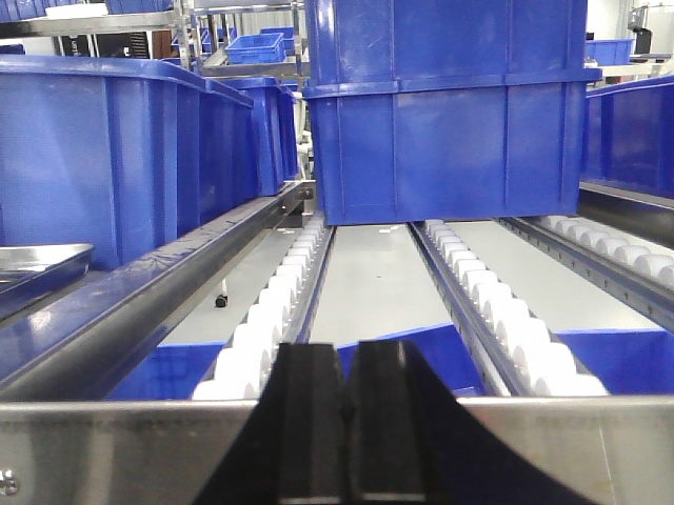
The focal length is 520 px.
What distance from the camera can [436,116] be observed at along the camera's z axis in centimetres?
62.9

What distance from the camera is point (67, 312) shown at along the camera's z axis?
291mm

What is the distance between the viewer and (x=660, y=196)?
67.5 centimetres

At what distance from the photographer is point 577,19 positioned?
1.977ft

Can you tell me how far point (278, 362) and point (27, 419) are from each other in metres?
0.12

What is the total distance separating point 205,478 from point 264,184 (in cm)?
76.4

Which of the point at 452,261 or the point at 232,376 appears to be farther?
the point at 452,261

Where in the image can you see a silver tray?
(37, 268)

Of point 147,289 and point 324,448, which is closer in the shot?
point 324,448

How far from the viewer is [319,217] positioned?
2.363 ft

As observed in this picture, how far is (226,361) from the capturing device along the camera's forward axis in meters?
0.27

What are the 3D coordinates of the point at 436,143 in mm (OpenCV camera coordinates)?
(123, -114, 644)

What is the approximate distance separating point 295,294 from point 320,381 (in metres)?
0.29

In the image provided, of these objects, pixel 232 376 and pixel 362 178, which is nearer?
pixel 232 376

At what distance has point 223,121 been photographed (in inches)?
26.90

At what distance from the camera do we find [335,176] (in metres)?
0.67

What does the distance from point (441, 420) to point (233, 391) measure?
0.18 metres

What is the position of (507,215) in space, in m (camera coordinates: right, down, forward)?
(0.218, -0.026, 0.668)
